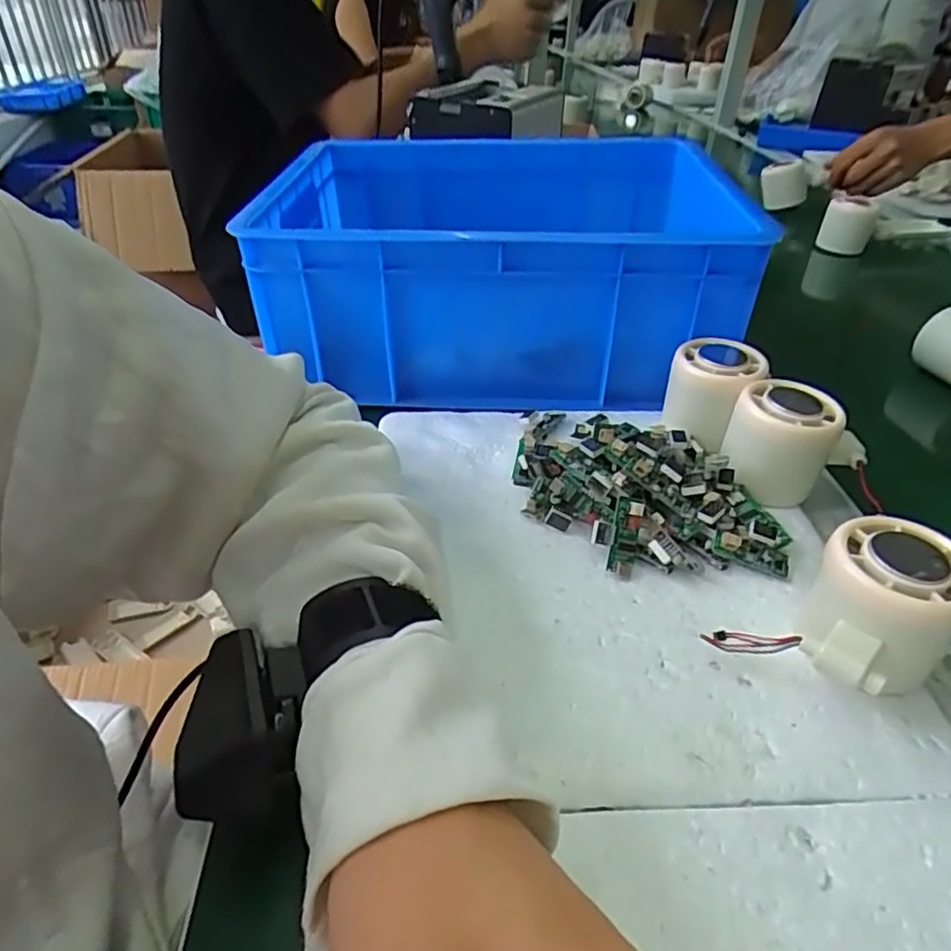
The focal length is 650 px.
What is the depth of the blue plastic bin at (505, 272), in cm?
52.0
